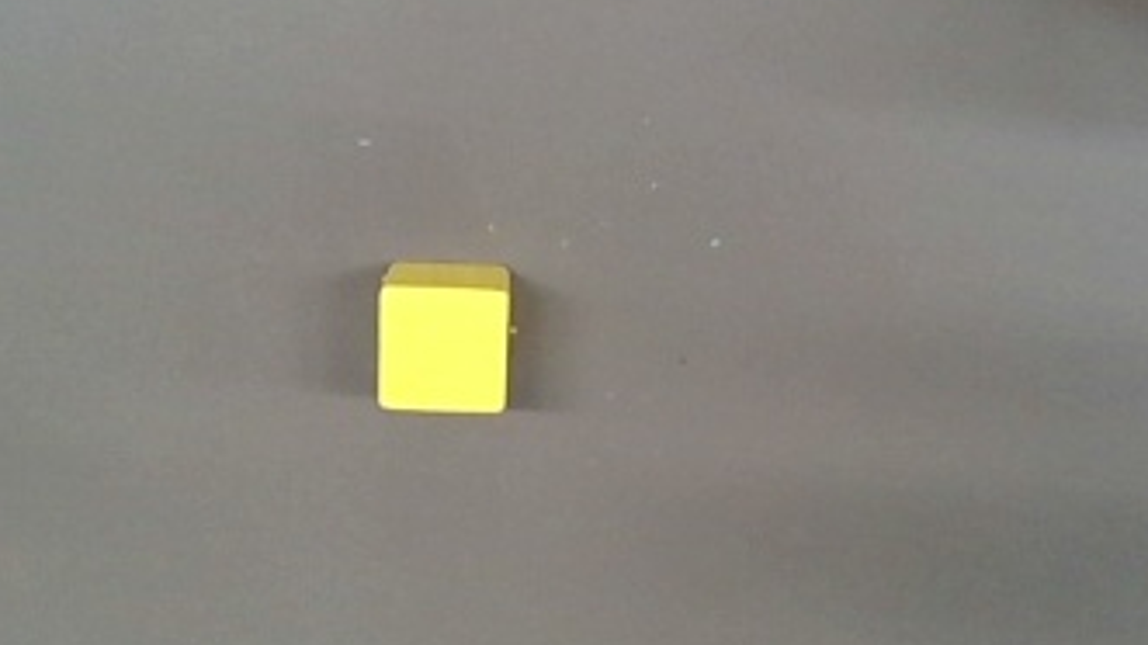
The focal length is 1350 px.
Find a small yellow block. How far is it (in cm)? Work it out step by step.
Position in the image: (445, 310)
Edge pixels: (379, 338), (508, 338)
Span in the image = 508 - 379 = 129 px
True span: about 5.0 cm
Distance from the camera = focal length * true span / span in the image = 1350 * 5.0 / 129 = 52.3 cm
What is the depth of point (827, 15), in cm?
54.7
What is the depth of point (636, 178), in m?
0.56
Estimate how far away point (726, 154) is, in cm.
55.7
